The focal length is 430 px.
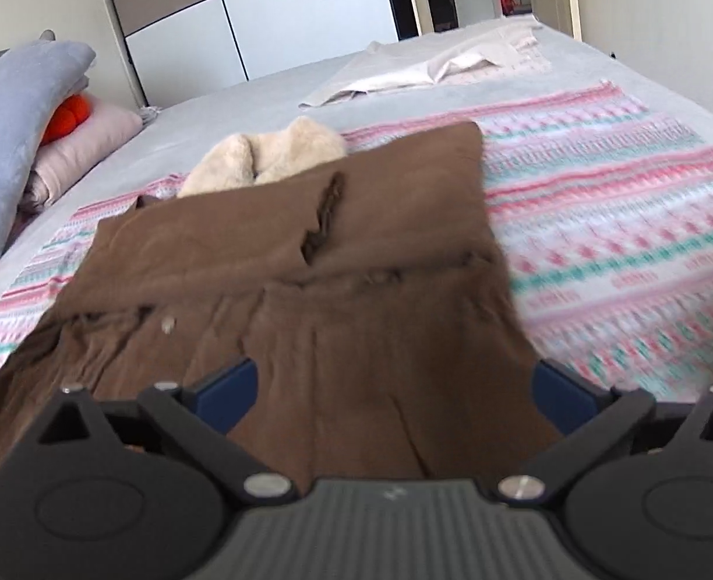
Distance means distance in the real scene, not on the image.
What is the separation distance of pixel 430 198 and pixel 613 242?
0.179 meters

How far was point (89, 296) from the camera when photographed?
48.9 centimetres

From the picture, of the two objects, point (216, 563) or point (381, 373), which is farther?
point (381, 373)

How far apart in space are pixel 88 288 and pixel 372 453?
468 millimetres

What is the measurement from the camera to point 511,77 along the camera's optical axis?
2.435ft

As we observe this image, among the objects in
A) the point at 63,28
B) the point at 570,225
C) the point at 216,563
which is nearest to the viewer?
the point at 216,563

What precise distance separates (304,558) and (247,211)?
18.36 inches

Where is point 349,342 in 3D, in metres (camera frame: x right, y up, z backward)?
(-0.005, -0.038, -0.313)

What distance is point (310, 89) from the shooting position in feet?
3.569

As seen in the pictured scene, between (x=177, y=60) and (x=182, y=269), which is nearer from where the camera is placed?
(x=182, y=269)

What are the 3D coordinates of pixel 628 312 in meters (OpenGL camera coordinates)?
(0.186, -0.018, -0.255)

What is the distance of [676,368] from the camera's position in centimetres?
21.2

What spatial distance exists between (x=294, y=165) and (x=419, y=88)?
1.368ft

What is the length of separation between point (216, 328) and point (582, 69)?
0.815m

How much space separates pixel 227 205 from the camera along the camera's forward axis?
506mm

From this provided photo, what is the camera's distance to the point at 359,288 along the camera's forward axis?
359 mm

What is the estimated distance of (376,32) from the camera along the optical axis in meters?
1.935

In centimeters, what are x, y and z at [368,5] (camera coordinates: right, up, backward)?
(3.2, 142.1, -184.1)

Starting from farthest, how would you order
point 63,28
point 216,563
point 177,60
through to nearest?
point 177,60 → point 63,28 → point 216,563

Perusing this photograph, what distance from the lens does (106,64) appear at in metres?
1.983

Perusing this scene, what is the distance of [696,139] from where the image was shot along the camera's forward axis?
401 mm

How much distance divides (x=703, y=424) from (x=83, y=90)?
1.776 m

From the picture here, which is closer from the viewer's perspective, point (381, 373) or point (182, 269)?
point (381, 373)
